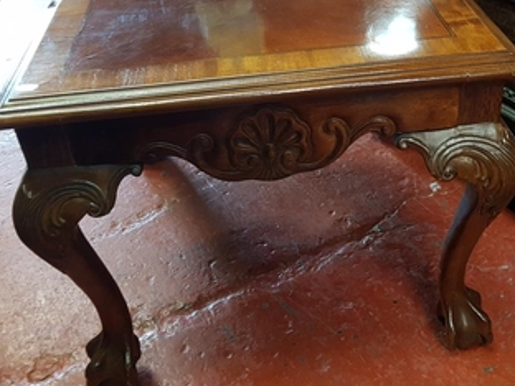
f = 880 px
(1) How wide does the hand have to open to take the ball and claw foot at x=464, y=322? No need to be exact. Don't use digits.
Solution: Nine centimetres
